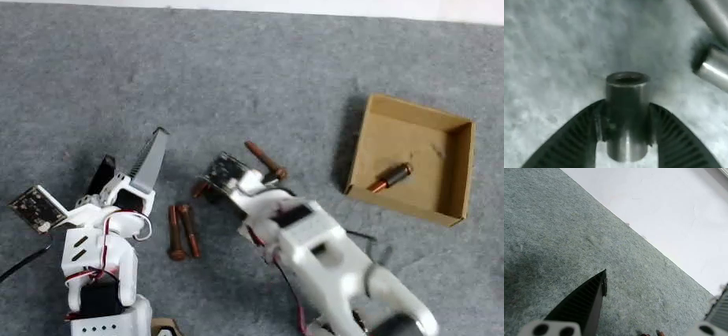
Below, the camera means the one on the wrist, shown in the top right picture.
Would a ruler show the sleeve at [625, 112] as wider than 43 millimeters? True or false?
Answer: False.
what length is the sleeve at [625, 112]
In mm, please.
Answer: 38
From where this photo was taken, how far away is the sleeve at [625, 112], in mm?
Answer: 105
